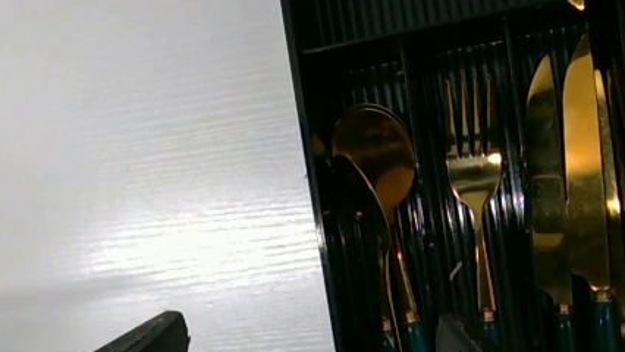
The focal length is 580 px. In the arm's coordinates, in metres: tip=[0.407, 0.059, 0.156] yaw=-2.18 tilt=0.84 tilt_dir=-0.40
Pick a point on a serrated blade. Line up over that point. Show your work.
Serrated blade: pixel (545, 153)
Going straight down, the gripper lands at: (380, 279)
Gap right in the image ≈ 0.073 m
Gap up in the image ≈ 0.058 m
Image right, in the arm's axes = (cos(yaw), sin(yaw)) = (cos(-2.18), sin(-2.18)) = (-0.572, -0.820)
Image up, in the arm's axes = (-sin(yaw), cos(yaw)) = (0.820, -0.572)
Move = gap right * image right + gap up * image up = 0.073 * (-0.572, -0.820) + 0.058 * (0.820, -0.572) = (0.006, -0.093) m
Target = tip + move = (0.407, 0.059) + (0.006, -0.093) = (0.413, -0.034) m
Length of the move = sqrt(0.006^2 + (-0.093)^2) = 0.093 m
Already lined up (within 0.02 m)? 0.093 >= 0.02, so no
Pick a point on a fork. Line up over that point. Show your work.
Fork: pixel (473, 153)
Going straight down, the gripper lands at: (380, 279)
Gap right in the image ≈ 0.041 m
Gap up in the image ≈ 0.059 m
Image right, in the arm's axes = (cos(yaw), sin(yaw)) = (cos(-2.18), sin(-2.18)) = (-0.572, -0.820)
Image up, in the arm's axes = (-sin(yaw), cos(yaw)) = (0.820, -0.572)
Move = gap right * image right + gap up * image up = 0.041 * (-0.572, -0.820) + 0.059 * (0.820, -0.572) = (0.025, -0.067) m
Target = tip + move = (0.407, 0.059) + (0.025, -0.067) = (0.432, -0.008) m
Length of the move = sqrt(0.025^2 + (-0.067)^2) = 0.072 m
Already lined up (within 0.02 m)? 0.072 >= 0.02, so no
